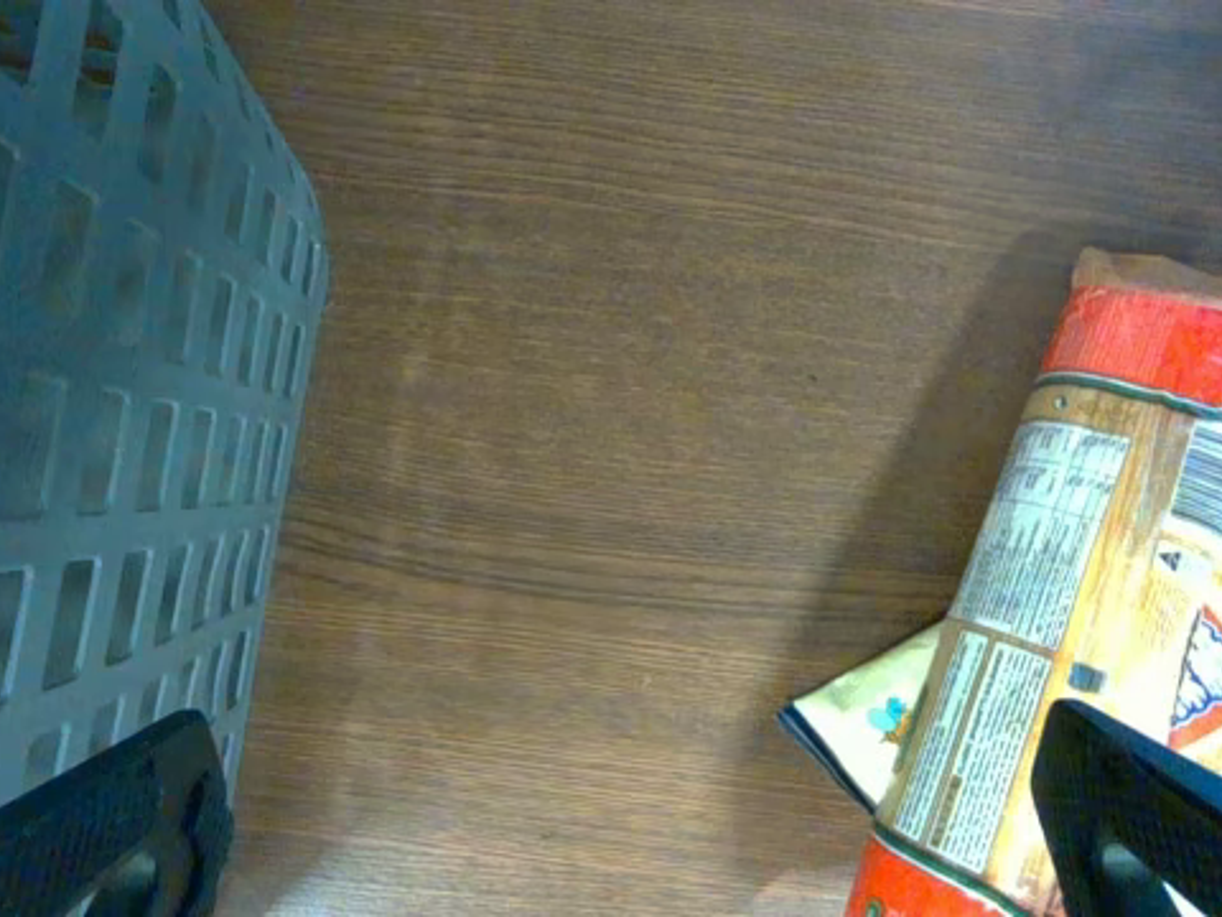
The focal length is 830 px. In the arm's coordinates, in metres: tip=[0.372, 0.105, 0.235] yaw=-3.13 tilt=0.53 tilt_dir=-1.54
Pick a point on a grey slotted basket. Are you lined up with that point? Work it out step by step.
Grey slotted basket: at (75, 253)
Where the gripper would land: (640, 586)
Offset right in the image ~ -0.122 m
Offset up in the image ~ 0.083 m
Image right, in the arm's axes = (cos(yaw), sin(yaw)) = (cos(-3.13), sin(-3.13)) = (-1.000, -0.012)
Image up, in the arm's axes = (-sin(yaw), cos(yaw)) = (0.012, -1.000)
Move = offset right * image right + offset up * image up = -0.122 * (-1.000, -0.012) + 0.083 * (0.012, -1.000) = (0.123, -0.082) m
Target = tip + move = (0.372, 0.105) + (0.123, -0.082) = (0.495, 0.023) m
Length of the move = sqrt(0.123**2 + (-0.082)**2) = 0.148 m
Lined up (within 0.02 m)? 0.148 >= 0.02, so no
